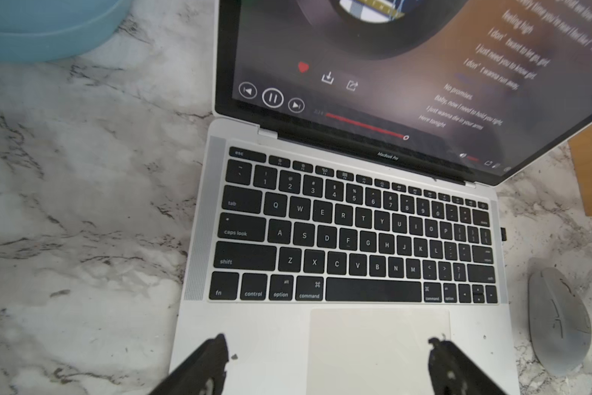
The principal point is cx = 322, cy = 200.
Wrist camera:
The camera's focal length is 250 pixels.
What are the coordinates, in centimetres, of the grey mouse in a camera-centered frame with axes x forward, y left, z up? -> [27.8, -25.4, -11.5]
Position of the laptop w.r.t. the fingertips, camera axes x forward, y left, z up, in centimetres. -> [8.4, -4.8, 12.8]
